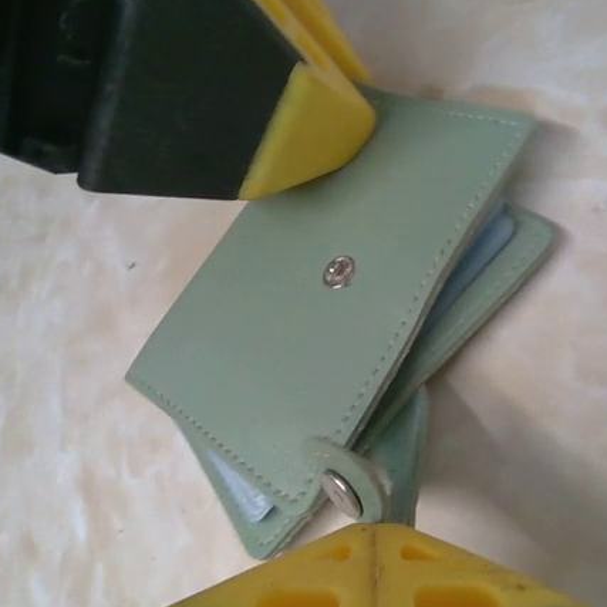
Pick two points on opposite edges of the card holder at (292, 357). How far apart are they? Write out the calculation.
True size ~ 11.7 cm
Opposite edges: (220, 497), (480, 106)
Size in pixels = sqrt((480 - 220)**2 + (497 - 106)**2) = 470 px
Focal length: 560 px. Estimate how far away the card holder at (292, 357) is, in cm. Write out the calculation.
Distance from the camera = focal length * true size / size in pixels = 560 * 11.7 / 470 = 13.9 cm
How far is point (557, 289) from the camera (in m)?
0.13
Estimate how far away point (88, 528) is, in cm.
17.1
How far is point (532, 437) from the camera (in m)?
0.12
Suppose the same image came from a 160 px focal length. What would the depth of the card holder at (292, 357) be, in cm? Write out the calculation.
Distance from the camera = focal length * true size / size in pixels = 160 * 11.7 / 470 = 4.0 cm
